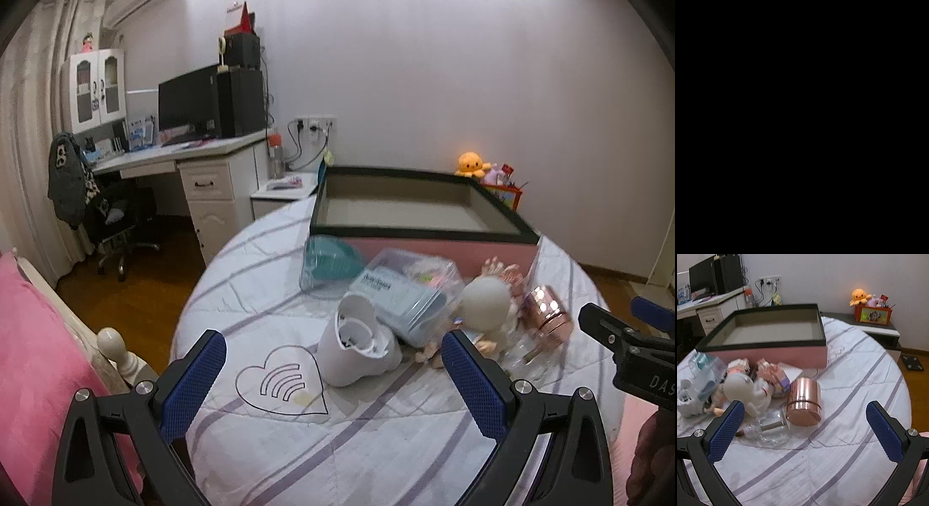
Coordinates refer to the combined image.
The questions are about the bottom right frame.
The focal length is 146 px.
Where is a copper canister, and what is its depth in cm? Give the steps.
Pixel: (803, 402)
Opposite edges: (787, 401), (820, 402)
Size in pixels = √((820 - 787)² + (402 - 401)²) = 33 px
Actual size ≈ 4.3 cm
Distance from the camera = focal length · actual size / size in pixels = 146 · 4.3 / 33 = 19.0 cm
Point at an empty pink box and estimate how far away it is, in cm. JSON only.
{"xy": [769, 354], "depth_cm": 25.8}
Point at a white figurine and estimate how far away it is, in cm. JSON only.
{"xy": [747, 390], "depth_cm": 17.4}
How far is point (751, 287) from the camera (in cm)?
134.5
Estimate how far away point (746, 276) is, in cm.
128.3
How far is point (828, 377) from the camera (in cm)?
25.0
